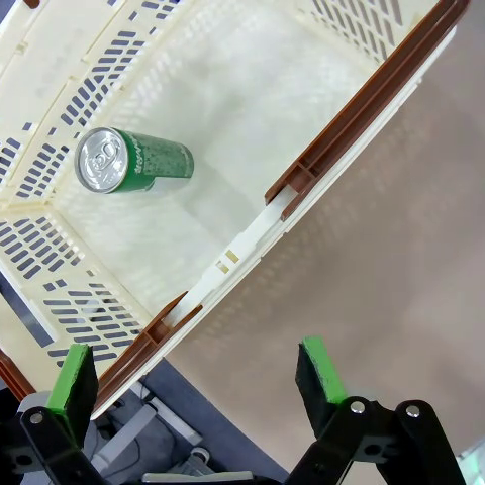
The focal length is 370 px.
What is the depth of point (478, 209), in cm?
28.2
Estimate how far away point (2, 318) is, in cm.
27.2
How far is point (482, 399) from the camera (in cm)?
29.7
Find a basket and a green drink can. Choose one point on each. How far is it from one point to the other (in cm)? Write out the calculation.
Basket: pixel (46, 265), depth ≈ 36.8 cm
Green drink can: pixel (115, 161), depth ≈ 26.5 cm
Difference in the image plane ≈ 12.9 cm
Depth difference = 36.8 − 26.5 = 10.3 cm
Straight-line distance = √(difference in the image plane² + depth difference²) = √(12.9² + 10.3²) = 16.5 cm
